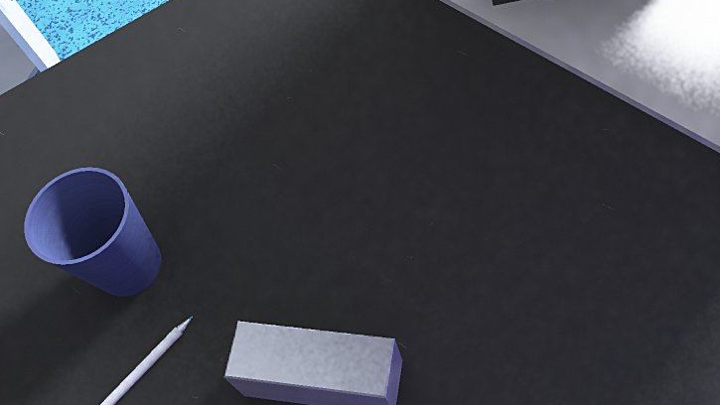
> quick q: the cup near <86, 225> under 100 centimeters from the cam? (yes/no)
Yes
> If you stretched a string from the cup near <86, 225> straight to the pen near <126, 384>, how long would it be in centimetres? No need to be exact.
13 centimeters
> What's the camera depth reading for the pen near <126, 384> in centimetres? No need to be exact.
60 centimeters
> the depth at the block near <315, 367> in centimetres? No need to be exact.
54 centimeters
